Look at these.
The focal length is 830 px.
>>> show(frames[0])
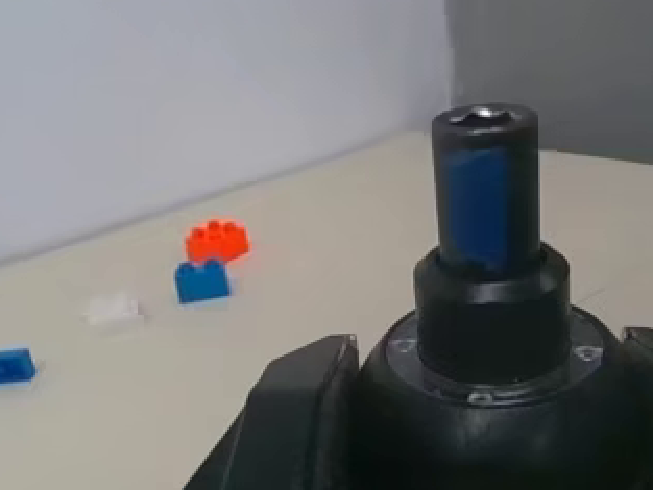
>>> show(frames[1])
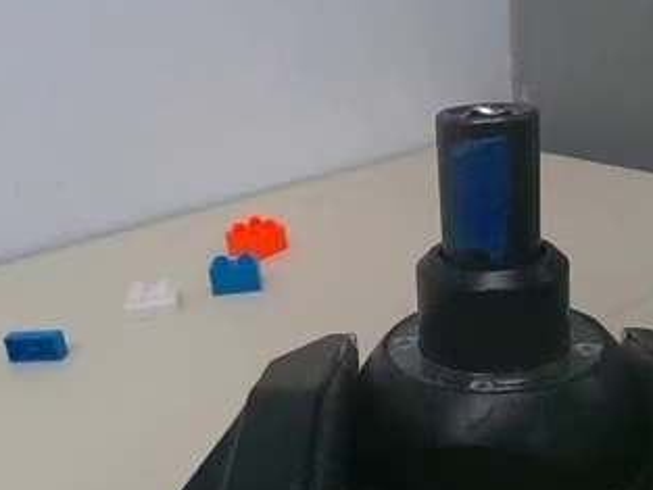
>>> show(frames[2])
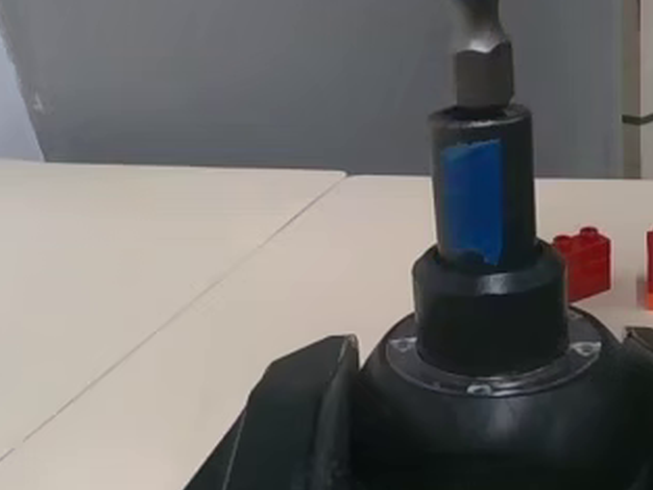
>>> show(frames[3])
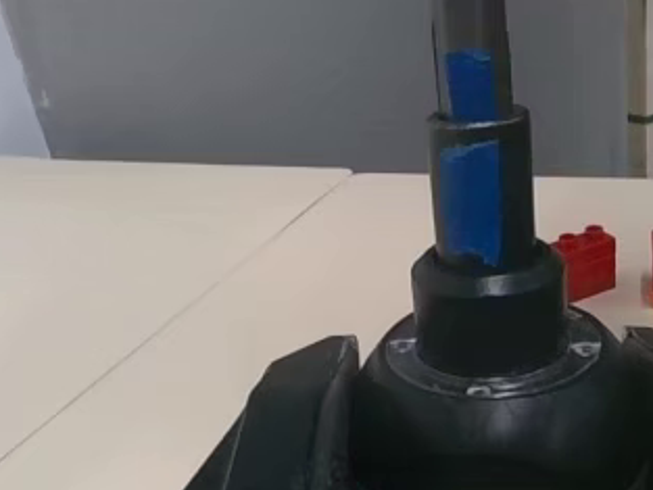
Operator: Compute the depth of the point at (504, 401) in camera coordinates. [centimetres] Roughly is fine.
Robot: 8 centimetres
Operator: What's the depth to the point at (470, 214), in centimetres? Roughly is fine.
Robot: 8 centimetres
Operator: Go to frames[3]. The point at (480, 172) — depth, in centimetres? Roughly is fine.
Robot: 8 centimetres
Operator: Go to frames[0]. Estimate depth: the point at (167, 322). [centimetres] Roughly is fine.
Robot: 53 centimetres
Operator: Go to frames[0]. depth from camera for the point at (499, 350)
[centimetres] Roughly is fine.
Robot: 8 centimetres
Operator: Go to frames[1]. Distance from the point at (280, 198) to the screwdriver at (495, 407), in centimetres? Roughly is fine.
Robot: 72 centimetres
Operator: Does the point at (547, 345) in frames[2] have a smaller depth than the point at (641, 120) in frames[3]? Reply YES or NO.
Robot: YES
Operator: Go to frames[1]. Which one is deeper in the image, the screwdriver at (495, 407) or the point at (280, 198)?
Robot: The point at (280, 198)
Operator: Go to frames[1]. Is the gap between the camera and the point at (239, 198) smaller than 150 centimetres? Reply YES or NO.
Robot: YES
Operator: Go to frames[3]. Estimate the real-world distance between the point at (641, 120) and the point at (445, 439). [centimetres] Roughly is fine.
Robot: 79 centimetres
